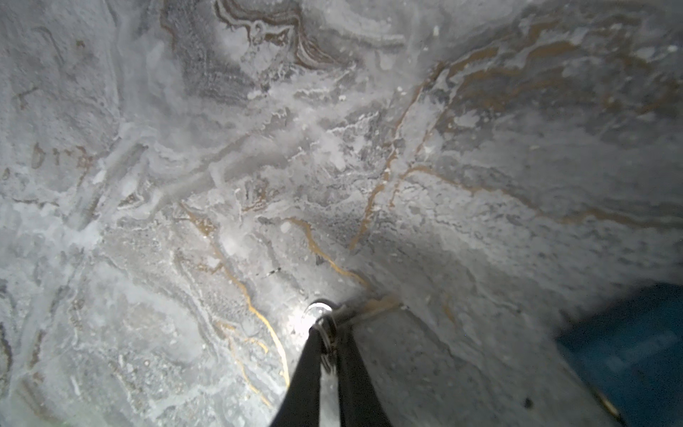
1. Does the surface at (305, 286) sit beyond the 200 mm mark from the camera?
nope
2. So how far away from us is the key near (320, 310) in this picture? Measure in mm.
around 103 mm
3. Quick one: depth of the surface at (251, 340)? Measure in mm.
around 110 mm
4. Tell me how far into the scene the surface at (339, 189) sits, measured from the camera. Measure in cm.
around 10 cm
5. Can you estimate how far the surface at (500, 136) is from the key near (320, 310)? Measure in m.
around 0.10 m
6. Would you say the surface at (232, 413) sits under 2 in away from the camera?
nope
